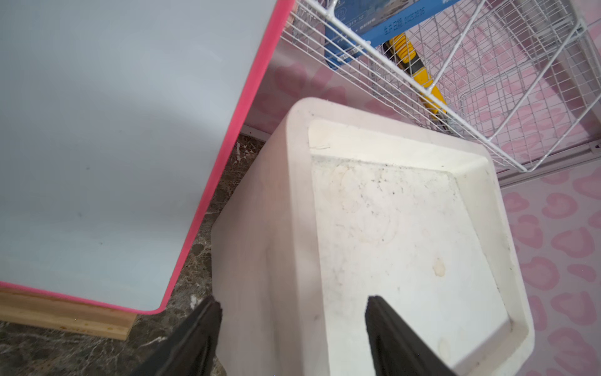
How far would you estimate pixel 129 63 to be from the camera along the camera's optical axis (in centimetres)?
8.8

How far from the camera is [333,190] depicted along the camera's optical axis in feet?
0.516

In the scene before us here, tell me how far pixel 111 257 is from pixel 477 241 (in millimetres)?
355

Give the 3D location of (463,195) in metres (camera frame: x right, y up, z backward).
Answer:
(0.195, -0.009, -0.241)

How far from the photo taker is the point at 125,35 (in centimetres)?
8.2

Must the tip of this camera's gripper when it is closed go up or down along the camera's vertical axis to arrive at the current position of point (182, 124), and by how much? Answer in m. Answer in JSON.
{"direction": "up", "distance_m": 0.080}

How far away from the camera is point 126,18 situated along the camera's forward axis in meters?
0.079

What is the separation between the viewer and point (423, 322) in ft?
0.518

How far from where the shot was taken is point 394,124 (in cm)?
15.9

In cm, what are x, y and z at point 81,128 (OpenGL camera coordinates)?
(-10.6, 2.8, -10.5)

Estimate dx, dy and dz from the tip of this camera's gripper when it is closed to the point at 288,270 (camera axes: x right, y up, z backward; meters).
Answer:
(-0.003, 0.011, -0.010)

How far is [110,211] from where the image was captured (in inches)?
5.49

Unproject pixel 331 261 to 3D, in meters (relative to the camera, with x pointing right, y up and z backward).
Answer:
(0.025, -0.046, -0.138)

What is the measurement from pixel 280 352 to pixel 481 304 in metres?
0.205

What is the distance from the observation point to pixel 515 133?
42.6cm

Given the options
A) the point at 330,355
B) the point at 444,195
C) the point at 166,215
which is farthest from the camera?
the point at 444,195

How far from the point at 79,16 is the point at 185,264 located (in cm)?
29.3

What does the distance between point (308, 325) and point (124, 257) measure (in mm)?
161

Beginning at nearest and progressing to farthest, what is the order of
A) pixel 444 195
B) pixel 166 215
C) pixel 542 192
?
pixel 166 215
pixel 444 195
pixel 542 192

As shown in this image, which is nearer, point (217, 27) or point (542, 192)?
point (217, 27)

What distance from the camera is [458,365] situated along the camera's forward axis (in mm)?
160

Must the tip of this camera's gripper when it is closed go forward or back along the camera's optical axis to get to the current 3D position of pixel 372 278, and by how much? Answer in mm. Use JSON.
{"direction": "forward", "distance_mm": 54}

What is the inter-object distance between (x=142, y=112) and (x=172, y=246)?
0.098 metres

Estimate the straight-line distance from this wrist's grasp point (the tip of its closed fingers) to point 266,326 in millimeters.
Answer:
44

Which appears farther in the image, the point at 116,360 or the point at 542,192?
the point at 542,192

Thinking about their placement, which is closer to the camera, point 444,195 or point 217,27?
point 217,27

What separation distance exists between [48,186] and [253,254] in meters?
0.131
